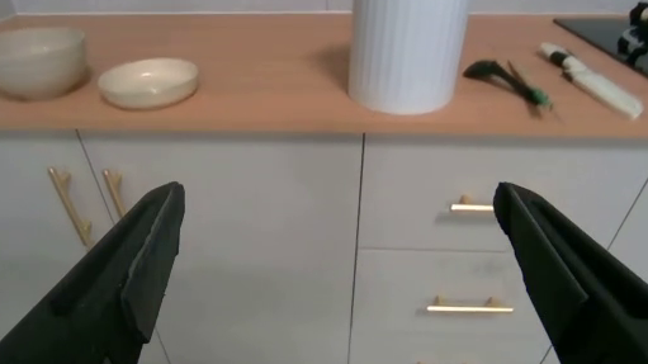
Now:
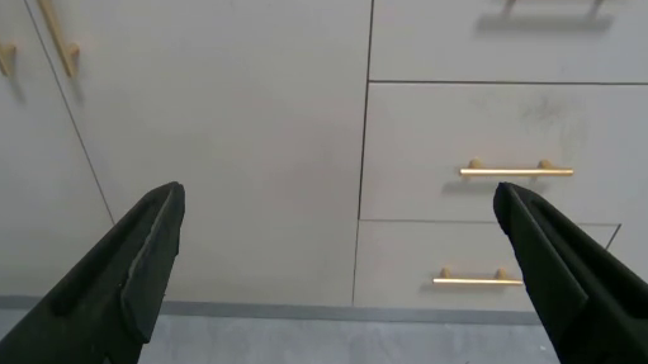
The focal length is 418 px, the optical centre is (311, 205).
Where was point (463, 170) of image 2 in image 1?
[430, 307]
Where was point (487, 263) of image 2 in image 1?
[454, 357]
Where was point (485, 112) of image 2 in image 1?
[444, 269]
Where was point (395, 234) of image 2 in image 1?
[379, 339]
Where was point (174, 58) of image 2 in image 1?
[211, 233]
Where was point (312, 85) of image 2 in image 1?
[314, 251]
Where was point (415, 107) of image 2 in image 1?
[391, 265]
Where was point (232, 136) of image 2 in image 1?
[253, 278]
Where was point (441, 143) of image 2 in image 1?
[413, 287]
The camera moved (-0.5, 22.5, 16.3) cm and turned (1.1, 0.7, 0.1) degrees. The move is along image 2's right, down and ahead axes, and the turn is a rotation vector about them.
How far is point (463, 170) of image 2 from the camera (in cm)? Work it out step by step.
Match in image 1: (430, 307)
Lens distortion: small
Without the rotation = (430, 307) rotated by (-1.1, -0.7, -0.1) degrees = (425, 315)
Parallax in y = 315 - 170 = 145 px
Pixels from centre = 315 - 205 = 110 px
Depth = (focal length * move down - pixels from centre * move ahead) / parallax = (418 * 22.5 - 110 * 16.3) / 145 = (9405 - 1793) / 145 = 7612 / 145 = 52.5 cm
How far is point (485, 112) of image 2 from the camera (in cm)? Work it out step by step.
Match in image 1: (444, 269)
Lens distortion: small
Without the rotation = (444, 269) rotated by (-1.1, -0.7, -0.1) degrees = (439, 277)
Parallax in y = 277 - 112 = 165 px
Pixels from centre = 277 - 205 = 72 px
Depth = (focal length * move down - pixels from centre * move ahead) / parallax = (418 * 22.5 - 72 * 16.3) / 165 = (9405 - 1173.6) / 165 = 8231.4 / 165 = 49.9 cm
